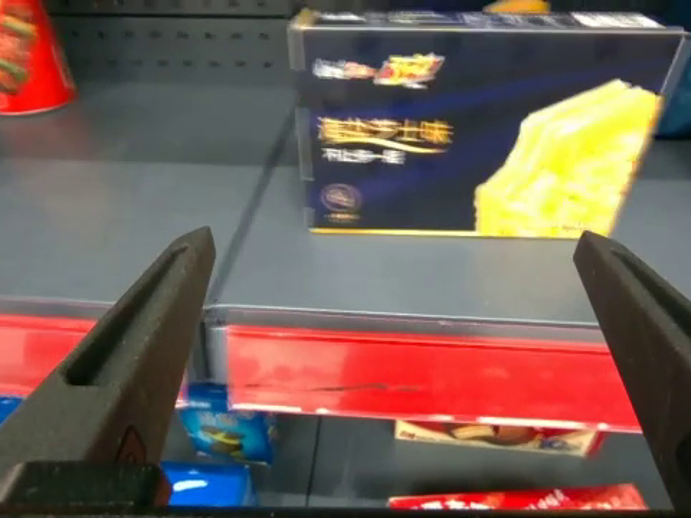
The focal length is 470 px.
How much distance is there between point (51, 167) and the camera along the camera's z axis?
0.33 m

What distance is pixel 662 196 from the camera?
28.6 cm

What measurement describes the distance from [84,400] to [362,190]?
0.19m

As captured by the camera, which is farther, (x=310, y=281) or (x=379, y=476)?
(x=379, y=476)

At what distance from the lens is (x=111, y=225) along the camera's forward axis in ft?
0.91

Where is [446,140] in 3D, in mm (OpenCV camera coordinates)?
(49, -57, 225)

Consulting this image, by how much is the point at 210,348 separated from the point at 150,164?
17.0 cm

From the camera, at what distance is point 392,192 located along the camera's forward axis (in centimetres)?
24.5

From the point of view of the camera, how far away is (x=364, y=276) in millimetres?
237

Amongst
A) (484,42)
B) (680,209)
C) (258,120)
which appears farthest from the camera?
(258,120)

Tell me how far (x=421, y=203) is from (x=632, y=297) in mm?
158

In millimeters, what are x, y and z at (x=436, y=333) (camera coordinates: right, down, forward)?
(41, 33, 212)

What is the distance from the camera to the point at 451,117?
21.7 centimetres

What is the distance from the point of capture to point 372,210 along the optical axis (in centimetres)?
25.3

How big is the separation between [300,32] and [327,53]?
0.01m

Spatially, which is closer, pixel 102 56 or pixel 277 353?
pixel 277 353

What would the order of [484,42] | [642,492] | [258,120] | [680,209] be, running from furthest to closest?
1. [642,492]
2. [258,120]
3. [680,209]
4. [484,42]

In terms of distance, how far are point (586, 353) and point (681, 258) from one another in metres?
0.09

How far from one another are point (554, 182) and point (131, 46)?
40.8 centimetres

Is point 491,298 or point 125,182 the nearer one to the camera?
point 491,298

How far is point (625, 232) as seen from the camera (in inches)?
10.19

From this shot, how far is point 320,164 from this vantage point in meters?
0.24

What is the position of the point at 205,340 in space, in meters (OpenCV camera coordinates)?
(-0.066, 0.038, 0.225)
